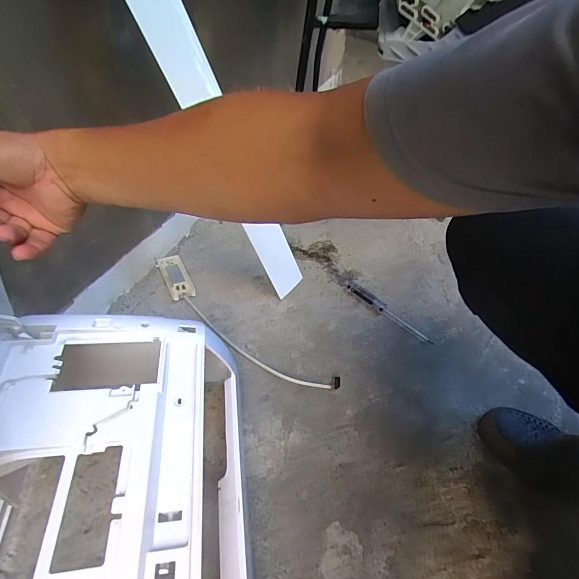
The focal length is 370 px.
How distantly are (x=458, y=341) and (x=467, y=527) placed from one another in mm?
358

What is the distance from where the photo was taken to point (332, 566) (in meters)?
0.502

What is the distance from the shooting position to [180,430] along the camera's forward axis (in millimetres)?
424

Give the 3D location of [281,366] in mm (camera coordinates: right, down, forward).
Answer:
(-15, 150, 712)

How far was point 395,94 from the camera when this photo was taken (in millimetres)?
207

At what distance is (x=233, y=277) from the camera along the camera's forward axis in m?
0.860

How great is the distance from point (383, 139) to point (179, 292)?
0.665 meters

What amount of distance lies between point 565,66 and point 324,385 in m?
0.592

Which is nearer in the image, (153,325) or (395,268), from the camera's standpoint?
(153,325)

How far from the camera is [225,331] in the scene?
75.4 centimetres

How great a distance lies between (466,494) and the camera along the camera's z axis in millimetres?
576

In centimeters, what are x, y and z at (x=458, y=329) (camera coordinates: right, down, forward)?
(37.5, 9.0, 81.1)

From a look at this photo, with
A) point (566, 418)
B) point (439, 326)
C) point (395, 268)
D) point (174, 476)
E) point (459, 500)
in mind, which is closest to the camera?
point (174, 476)

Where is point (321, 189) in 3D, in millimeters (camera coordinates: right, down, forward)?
(23, -72, 262)

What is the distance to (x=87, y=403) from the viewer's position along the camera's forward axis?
41.2 centimetres

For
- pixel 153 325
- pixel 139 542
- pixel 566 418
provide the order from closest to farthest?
pixel 139 542, pixel 153 325, pixel 566 418

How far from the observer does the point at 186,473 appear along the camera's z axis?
1.296ft

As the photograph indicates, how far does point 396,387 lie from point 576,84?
611 millimetres

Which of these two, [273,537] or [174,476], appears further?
[273,537]

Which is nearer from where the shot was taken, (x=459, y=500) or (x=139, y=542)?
(x=139, y=542)

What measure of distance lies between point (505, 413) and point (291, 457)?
379 millimetres

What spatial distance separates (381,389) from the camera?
27.32 inches

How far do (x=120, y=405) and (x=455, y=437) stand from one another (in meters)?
0.549
